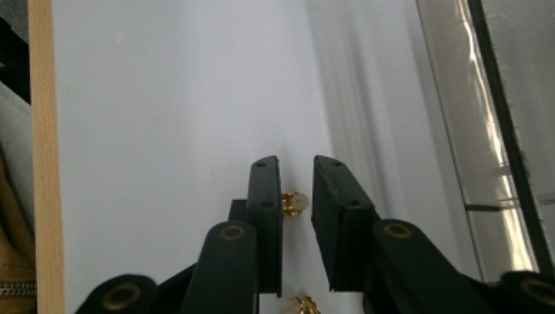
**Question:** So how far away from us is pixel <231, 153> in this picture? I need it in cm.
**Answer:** About 12.8 cm.

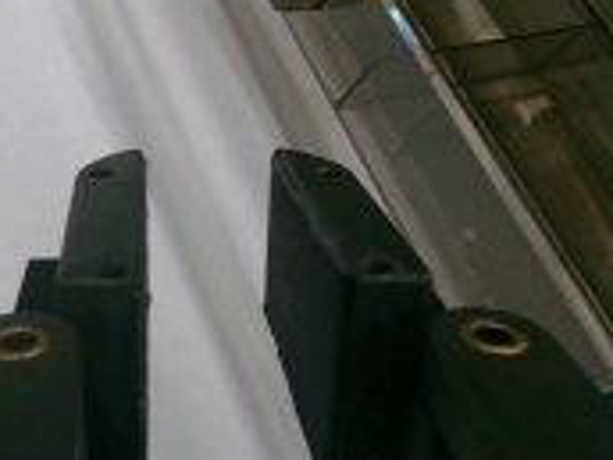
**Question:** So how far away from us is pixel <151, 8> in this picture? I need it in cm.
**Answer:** About 21.4 cm.

